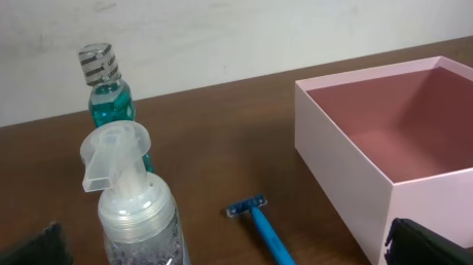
- Is the green mouthwash bottle near (111, 105) within a 10 cm straight-line reach from the fingertips of the gripper? Yes or no?
= No.
- Should the blue razor near (248, 205) go down or up in the frame in order to reach the green mouthwash bottle near (111, 105)?
= up
- Imagine someone sliding the blue razor near (248, 205) over to the green mouthwash bottle near (111, 105). Right or left, in the image?
= left
- Is the gripper's fingertip position short of the blue razor near (248, 205) after moving 8 cm forward? Yes or no?
= Yes.
